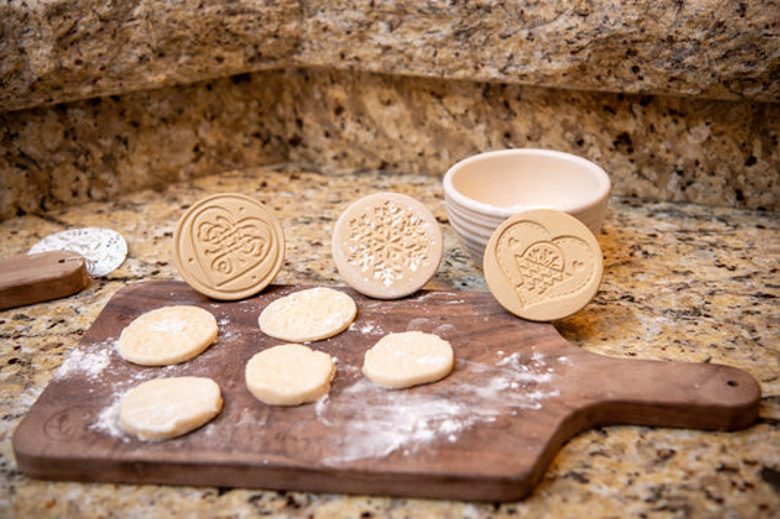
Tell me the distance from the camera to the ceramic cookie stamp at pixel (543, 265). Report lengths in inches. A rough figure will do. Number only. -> 29
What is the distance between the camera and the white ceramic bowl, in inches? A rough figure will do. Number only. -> 35
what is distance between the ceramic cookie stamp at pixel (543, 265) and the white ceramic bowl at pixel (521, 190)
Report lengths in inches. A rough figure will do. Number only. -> 6
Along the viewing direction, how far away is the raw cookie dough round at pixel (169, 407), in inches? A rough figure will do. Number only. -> 26
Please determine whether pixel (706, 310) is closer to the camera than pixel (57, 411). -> Nope
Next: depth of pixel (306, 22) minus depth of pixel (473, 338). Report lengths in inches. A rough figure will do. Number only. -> 8
